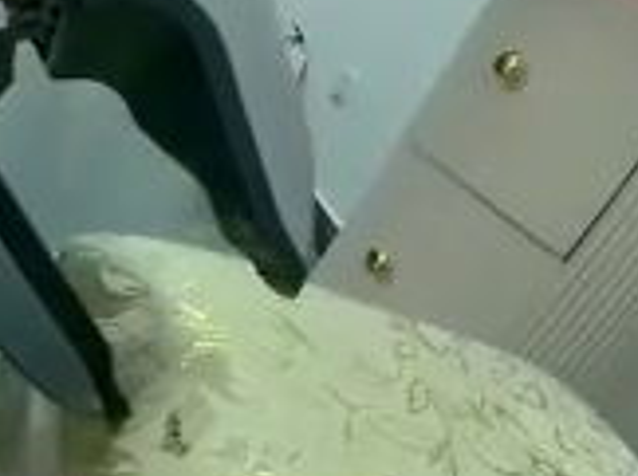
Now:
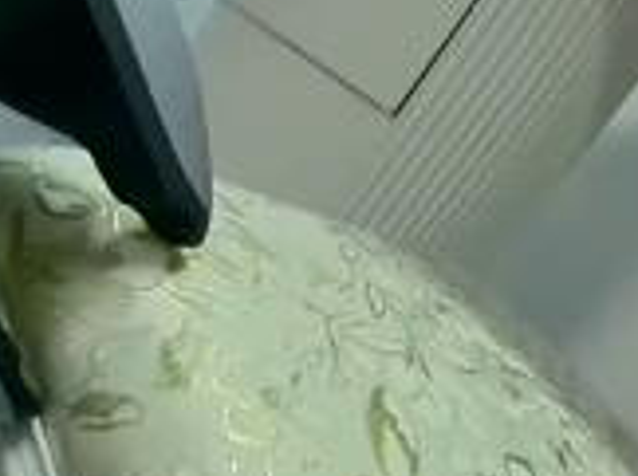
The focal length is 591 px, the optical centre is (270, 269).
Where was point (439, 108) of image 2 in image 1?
[601, 251]
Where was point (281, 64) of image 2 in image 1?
[466, 209]
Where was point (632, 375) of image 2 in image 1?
out of view
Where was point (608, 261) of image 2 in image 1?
out of view
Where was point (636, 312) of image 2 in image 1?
out of view
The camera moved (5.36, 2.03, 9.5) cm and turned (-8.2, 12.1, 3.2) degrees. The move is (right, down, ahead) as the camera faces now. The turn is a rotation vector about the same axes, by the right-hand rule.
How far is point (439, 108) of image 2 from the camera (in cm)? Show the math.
Same point in image 1: (601, 251)
Lens distortion: too large to triangulate
Depth by eye: about 43.3 cm
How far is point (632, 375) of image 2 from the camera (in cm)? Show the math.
Same point in image 1: out of view, so can't triangulate
Depth by eye: about 71.0 cm
